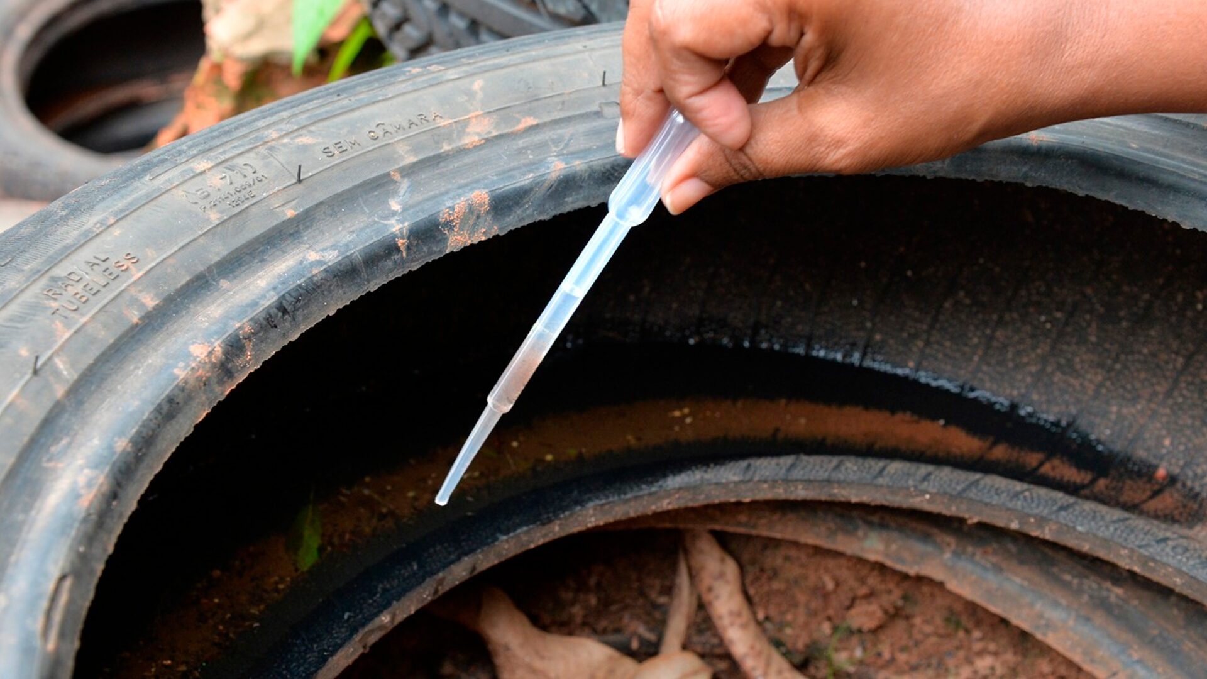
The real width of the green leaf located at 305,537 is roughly 1 cm.
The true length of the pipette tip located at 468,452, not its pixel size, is 3 cm.
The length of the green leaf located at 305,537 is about 3 cm.
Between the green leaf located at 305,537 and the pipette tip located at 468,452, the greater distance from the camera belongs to the green leaf.
